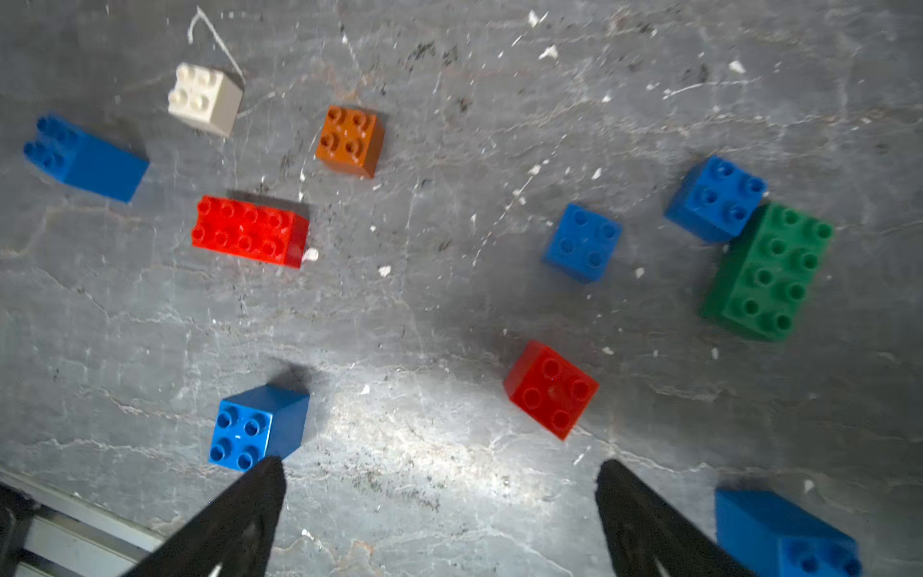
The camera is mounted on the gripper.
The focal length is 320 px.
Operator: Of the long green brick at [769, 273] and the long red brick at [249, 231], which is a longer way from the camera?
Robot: the long red brick
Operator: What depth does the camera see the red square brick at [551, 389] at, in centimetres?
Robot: approx. 15.7 centimetres
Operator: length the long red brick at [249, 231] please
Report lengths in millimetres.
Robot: approx. 67 millimetres
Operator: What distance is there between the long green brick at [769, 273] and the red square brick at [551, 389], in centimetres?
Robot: approx. 12.7 centimetres
